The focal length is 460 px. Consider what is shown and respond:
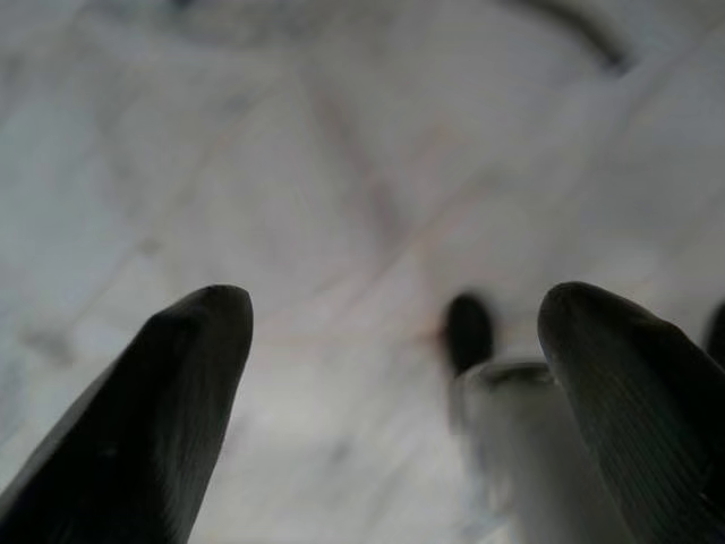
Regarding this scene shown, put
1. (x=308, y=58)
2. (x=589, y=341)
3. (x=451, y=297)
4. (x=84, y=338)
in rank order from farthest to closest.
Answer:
(x=84, y=338) → (x=308, y=58) → (x=451, y=297) → (x=589, y=341)

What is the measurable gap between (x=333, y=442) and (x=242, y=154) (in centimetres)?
45.6

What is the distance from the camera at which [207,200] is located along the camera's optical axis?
72.4 cm

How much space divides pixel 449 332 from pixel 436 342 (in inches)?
0.89

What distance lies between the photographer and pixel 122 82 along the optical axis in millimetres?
744

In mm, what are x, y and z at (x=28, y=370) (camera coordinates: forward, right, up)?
(800, -590, -165)

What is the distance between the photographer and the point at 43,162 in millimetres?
774

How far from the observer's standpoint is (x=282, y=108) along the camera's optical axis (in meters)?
0.703

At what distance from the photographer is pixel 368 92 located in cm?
68.4

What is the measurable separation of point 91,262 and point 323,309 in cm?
41.4

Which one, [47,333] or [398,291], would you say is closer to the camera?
[398,291]

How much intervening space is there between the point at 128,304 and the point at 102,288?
55 millimetres

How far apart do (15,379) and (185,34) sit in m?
0.656

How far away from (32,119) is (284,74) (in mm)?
448

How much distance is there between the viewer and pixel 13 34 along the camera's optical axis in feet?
2.538

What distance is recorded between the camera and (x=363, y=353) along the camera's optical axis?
0.658m

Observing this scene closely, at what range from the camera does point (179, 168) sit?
73.2cm

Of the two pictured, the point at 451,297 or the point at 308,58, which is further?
the point at 308,58

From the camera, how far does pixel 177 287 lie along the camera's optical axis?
2.417 feet

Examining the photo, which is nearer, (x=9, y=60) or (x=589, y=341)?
(x=589, y=341)

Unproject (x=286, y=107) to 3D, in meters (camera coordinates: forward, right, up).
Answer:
(0.702, -0.125, 0.255)

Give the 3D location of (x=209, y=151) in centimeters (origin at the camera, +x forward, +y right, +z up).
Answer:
(72.3, -25.0, 19.3)

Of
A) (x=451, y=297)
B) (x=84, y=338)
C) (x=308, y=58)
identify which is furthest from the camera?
(x=84, y=338)
